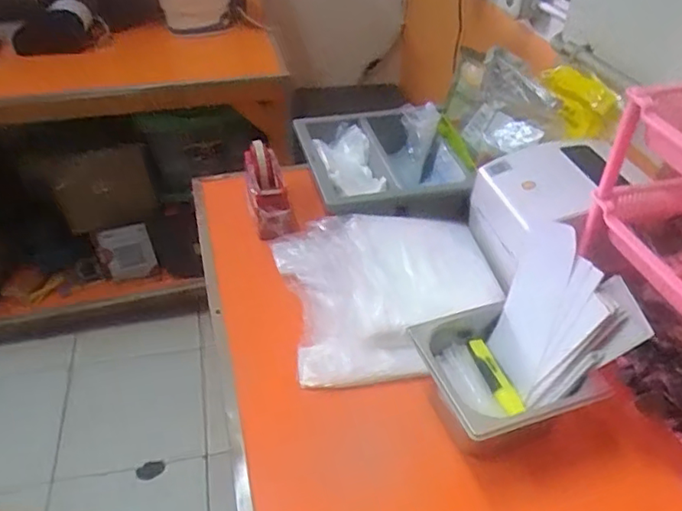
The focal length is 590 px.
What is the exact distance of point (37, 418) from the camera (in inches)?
71.43

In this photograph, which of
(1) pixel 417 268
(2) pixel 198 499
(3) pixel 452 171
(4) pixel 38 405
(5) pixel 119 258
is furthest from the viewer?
(5) pixel 119 258

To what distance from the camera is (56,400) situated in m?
1.82

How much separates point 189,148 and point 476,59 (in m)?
1.04

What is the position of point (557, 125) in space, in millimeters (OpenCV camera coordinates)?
(372, -223, 1017)

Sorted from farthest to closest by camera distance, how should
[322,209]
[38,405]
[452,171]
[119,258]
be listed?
[119,258], [38,405], [452,171], [322,209]

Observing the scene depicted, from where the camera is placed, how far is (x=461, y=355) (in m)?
0.74

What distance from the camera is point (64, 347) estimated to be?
1957 millimetres

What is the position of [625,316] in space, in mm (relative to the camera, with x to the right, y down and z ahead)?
(304, 65, 635)

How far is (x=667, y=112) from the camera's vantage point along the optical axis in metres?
0.74

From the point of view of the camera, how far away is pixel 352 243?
871 mm

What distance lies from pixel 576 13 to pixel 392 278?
673 millimetres

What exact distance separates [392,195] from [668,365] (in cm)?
48.0

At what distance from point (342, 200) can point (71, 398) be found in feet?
4.18

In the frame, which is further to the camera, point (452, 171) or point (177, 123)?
point (177, 123)

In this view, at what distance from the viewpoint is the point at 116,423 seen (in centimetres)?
176.6

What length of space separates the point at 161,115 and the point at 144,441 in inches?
37.92

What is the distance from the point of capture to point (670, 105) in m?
0.73

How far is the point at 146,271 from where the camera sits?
2.04 meters

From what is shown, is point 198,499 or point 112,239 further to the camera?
point 112,239

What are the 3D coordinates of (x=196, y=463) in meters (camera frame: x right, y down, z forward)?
(-0.413, 0.594, 1.688)

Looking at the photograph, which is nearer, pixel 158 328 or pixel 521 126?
pixel 521 126

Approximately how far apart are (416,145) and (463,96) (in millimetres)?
130
